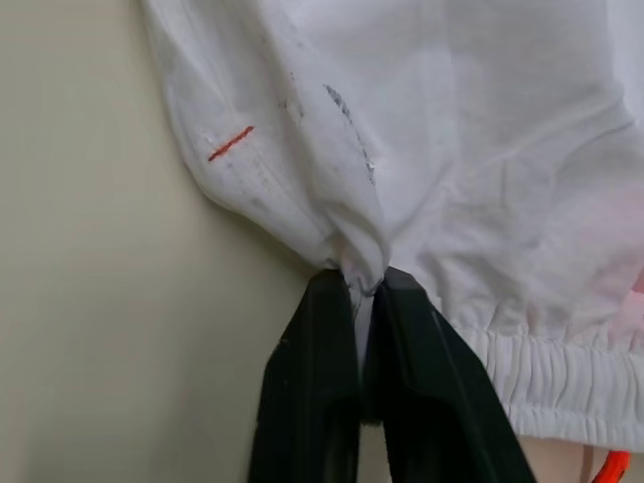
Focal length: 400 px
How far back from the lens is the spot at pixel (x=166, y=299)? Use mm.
It's roughly 87 mm from the lens.

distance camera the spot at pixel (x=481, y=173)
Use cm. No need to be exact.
About 10 cm.

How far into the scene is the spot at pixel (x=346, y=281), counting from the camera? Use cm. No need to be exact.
I'd say 8 cm.

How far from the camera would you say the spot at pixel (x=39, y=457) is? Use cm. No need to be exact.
Looks like 8 cm.

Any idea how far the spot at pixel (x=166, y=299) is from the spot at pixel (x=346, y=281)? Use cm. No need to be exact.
4 cm or so.

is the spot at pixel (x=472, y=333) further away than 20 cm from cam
No.

